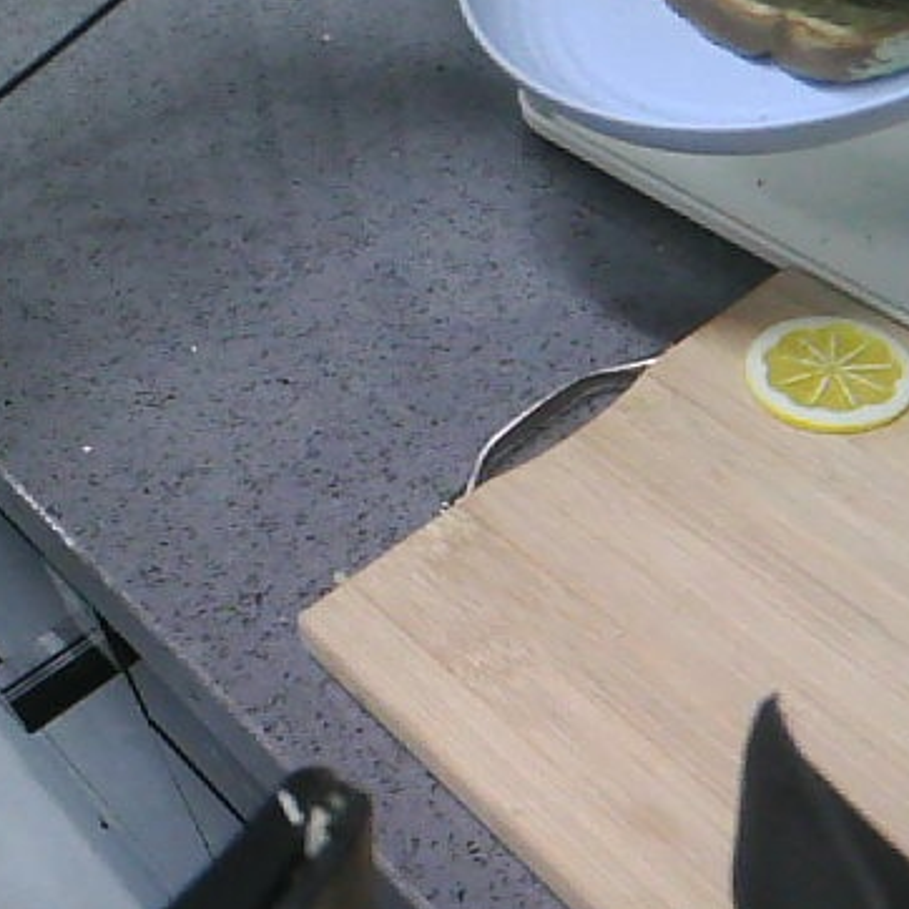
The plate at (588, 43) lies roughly 0.38 m from the fingertips.
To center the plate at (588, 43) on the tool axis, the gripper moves 0.02 m to the right and 0.07 m up.
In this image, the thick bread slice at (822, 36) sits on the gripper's right.
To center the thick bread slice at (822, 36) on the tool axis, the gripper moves 0.09 m to the right and 0.07 m up.
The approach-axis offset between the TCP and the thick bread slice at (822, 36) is 0.32 m.
